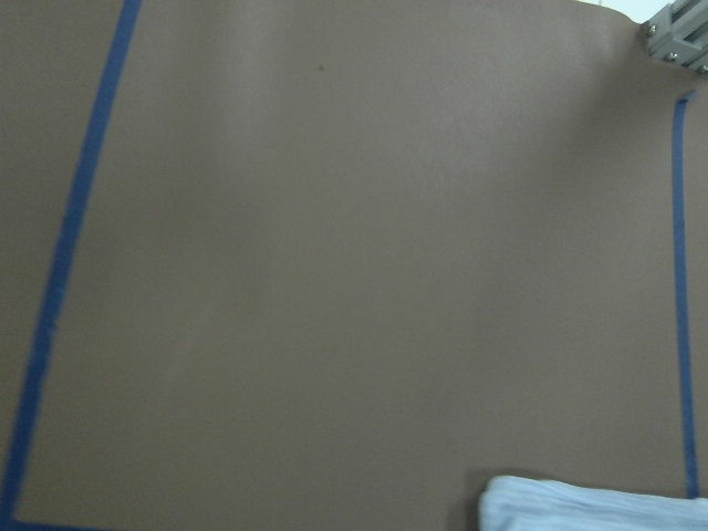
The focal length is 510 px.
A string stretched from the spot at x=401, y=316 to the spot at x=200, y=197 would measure 13.8 cm.
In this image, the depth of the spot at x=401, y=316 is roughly 31.3 cm.
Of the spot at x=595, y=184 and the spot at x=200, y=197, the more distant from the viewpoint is the spot at x=595, y=184.
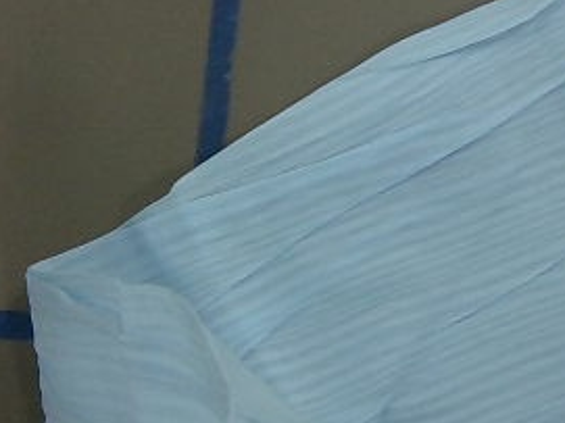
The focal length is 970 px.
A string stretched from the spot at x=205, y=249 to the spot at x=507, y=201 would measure 11.3 cm.
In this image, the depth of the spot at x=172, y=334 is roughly 31.2 cm.
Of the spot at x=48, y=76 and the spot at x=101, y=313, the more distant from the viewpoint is the spot at x=48, y=76.
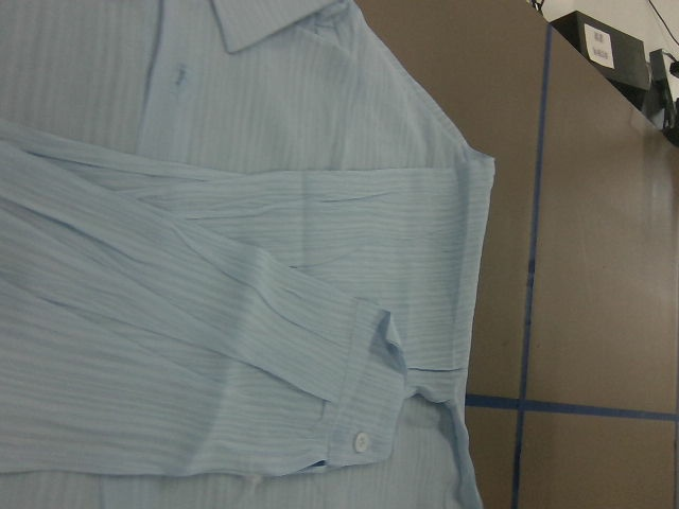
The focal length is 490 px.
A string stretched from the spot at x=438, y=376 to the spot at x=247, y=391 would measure 15.8 cm.
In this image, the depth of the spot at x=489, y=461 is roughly 42.0 cm.
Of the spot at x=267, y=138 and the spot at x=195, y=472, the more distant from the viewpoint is the spot at x=267, y=138.
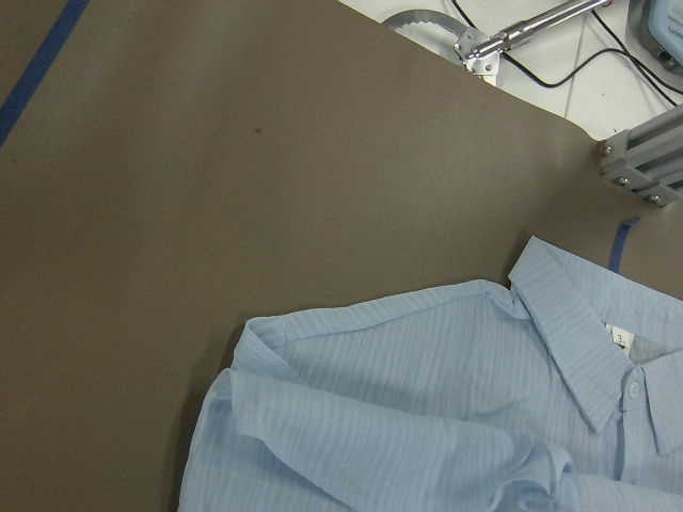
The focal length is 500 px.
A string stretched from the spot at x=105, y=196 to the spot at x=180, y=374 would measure 10.4 cm.
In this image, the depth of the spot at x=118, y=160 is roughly 27.4 cm.
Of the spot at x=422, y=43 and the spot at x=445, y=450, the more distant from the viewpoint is the spot at x=422, y=43.
